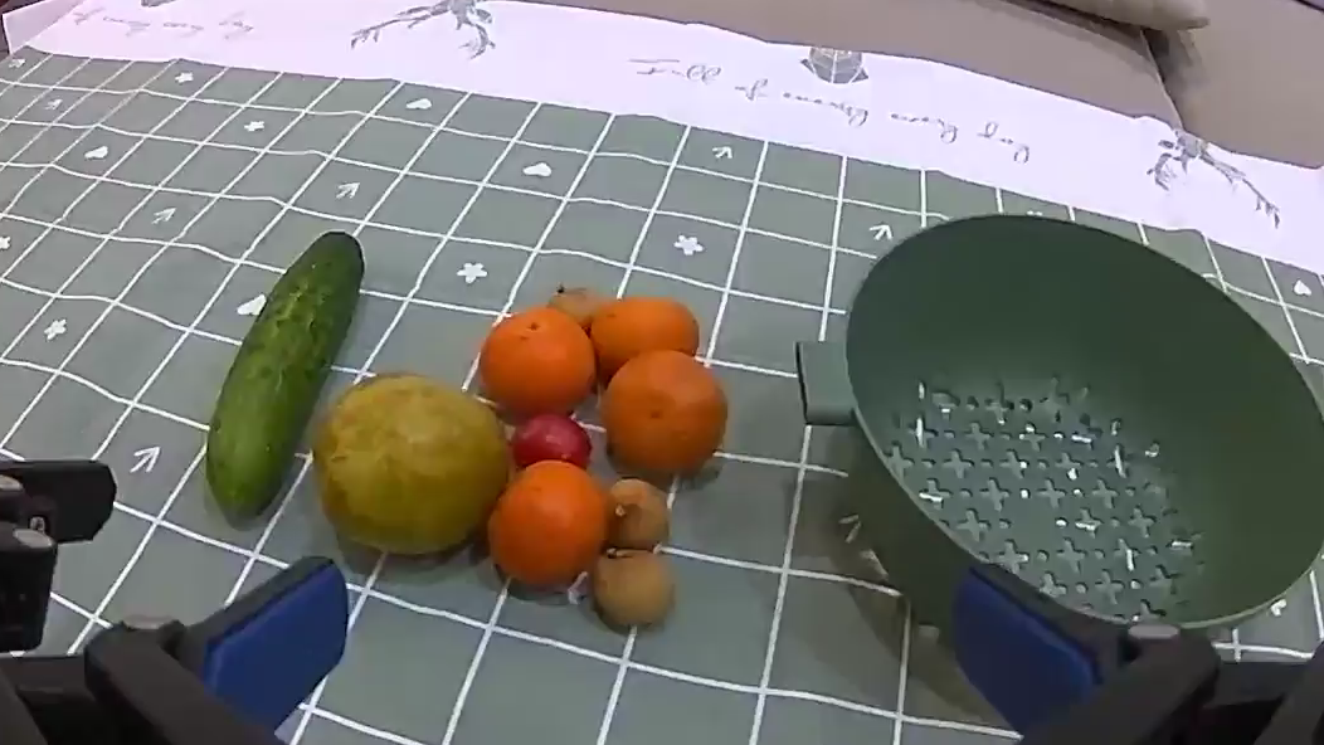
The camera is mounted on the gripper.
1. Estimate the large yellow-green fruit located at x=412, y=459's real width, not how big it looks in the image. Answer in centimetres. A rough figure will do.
7 cm.
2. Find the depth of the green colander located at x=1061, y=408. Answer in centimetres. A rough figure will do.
40 cm.
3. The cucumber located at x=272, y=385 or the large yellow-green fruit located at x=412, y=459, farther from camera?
The cucumber.
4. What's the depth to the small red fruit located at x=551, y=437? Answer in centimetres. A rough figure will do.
35 cm.
